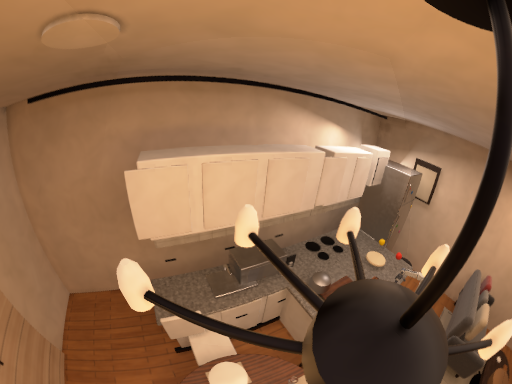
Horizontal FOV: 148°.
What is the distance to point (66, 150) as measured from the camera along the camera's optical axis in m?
1.556

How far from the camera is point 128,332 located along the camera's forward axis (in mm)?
1941

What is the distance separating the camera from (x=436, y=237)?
2970 millimetres

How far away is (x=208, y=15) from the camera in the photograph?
527 mm

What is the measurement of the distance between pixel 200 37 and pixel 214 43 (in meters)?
0.129

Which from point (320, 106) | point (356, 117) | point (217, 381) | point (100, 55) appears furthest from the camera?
point (356, 117)

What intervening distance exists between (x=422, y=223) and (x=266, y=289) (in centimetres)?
383.9

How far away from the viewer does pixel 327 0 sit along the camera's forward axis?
0.357 m

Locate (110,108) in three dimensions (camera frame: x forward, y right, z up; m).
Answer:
(1.682, -1.657, 0.951)

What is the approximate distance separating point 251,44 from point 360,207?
136.95 inches

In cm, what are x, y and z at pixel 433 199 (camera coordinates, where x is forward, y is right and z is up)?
(303.5, 381.4, -16.1)

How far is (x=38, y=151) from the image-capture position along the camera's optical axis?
1.321 m

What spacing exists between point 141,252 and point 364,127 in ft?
16.181

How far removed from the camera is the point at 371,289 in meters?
0.240

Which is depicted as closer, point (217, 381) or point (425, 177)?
point (217, 381)

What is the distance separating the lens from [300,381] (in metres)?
1.200

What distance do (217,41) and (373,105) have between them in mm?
2920

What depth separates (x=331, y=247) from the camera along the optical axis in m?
2.923

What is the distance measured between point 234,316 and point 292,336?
3.348 feet

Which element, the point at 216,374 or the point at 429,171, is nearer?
the point at 216,374

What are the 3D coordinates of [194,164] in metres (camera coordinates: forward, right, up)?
(1.458, -0.472, 0.211)

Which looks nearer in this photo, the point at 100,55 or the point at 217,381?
the point at 100,55

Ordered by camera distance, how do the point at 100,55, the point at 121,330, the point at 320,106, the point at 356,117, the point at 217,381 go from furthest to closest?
the point at 356,117, the point at 320,106, the point at 121,330, the point at 217,381, the point at 100,55
